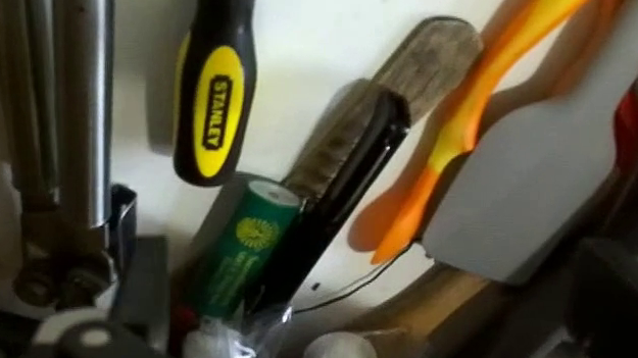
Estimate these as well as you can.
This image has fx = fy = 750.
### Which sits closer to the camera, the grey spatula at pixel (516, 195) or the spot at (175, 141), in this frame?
spot at (175, 141)

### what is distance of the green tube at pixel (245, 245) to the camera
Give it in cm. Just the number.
29.5

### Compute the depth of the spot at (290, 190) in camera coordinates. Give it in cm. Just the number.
30.0

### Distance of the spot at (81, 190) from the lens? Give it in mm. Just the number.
252

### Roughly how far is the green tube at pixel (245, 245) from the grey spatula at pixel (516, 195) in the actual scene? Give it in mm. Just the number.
106

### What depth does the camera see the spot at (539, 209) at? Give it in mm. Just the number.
303

